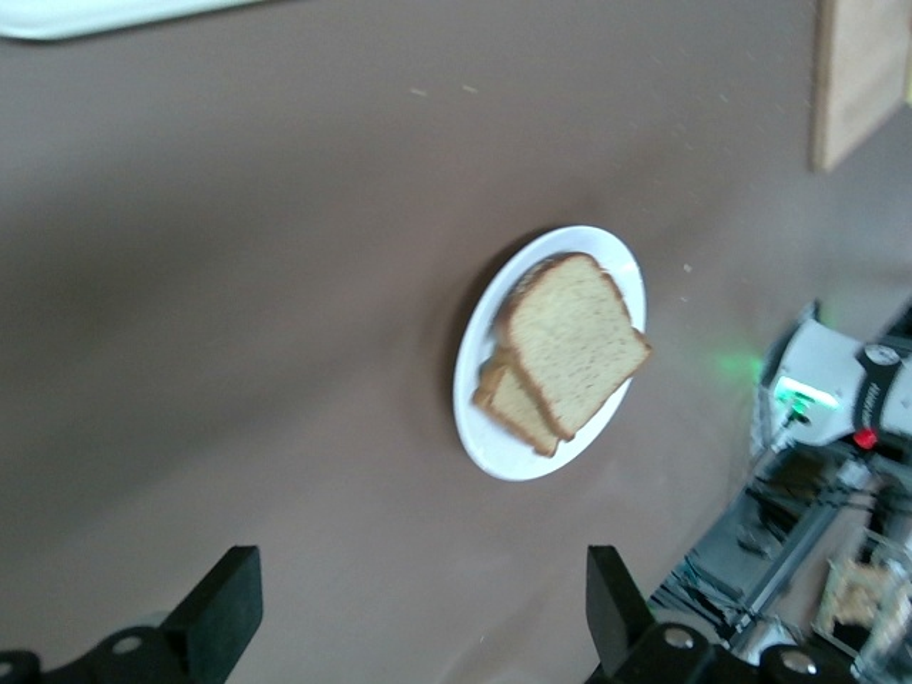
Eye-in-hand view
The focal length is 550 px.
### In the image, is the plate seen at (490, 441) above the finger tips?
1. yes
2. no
1. yes

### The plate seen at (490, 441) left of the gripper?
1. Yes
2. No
2. No

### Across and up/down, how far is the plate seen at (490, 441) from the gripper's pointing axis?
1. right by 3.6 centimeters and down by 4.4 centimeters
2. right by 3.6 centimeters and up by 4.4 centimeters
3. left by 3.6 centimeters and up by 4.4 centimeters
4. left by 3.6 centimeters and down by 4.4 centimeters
1. right by 3.6 centimeters and down by 4.4 centimeters

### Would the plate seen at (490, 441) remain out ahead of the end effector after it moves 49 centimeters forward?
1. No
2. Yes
1. No

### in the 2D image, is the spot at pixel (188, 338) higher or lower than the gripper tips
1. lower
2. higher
2. higher

